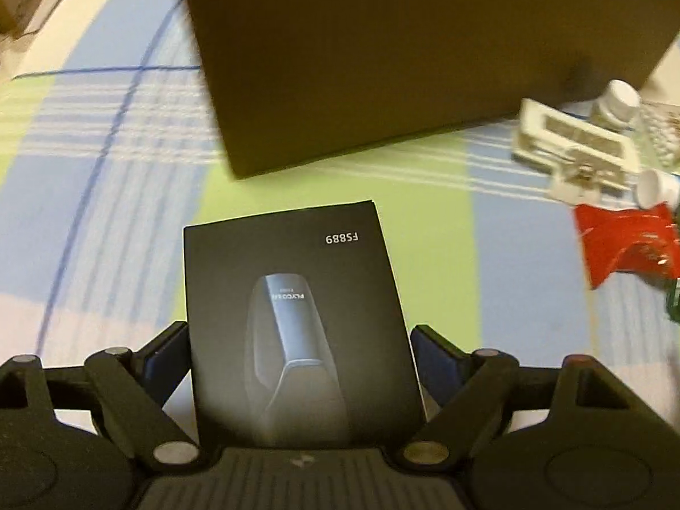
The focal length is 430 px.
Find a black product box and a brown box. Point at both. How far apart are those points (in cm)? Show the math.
Black product box: pixel (302, 353), depth ≈ 12.0 cm
Brown box: pixel (362, 4), depth ≈ 13.6 cm
Offset across the image ≈ 11.7 cm
Depth offset = 13.6 - 12.0 = 1.6 cm
Distance = √(offset across the image² + depth offset²) = √(11.7² + 1.6²) = 11.8 cm
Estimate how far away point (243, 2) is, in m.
0.13
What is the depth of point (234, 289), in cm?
13.4
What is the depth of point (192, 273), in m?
0.14
